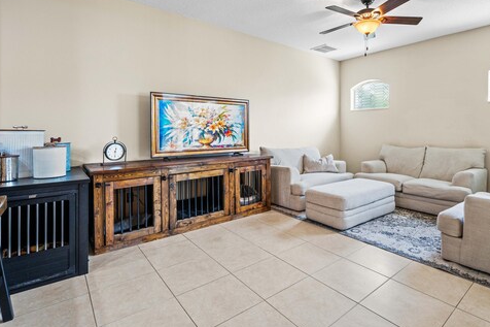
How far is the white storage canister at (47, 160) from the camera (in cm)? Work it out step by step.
Opposite edges: (32, 162), (66, 162)
Real size ≈ 30.4 cm
Apparent size = 66 − 32 = 34 px
Focal length ≈ 270 px
Distance from the camera = focal length × real size ÷ apparent size = 270 × 30.4 ÷ 34 = 241.4 cm
